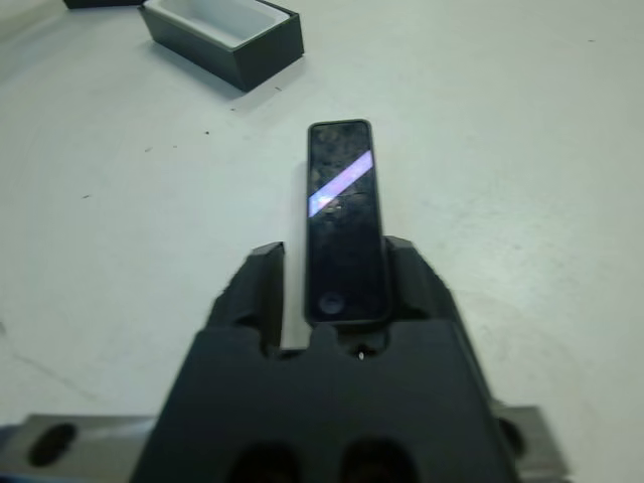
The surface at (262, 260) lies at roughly 9.3cm from the camera.
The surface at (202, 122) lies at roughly 15.7cm from the camera.
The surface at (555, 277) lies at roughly 10.3cm from the camera.
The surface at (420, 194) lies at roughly 12.4cm from the camera.
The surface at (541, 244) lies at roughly 10.9cm from the camera.
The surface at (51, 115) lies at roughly 17.2cm from the camera.
